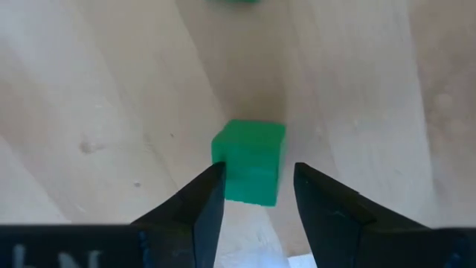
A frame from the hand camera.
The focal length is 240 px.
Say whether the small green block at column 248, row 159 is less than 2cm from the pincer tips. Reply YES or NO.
YES

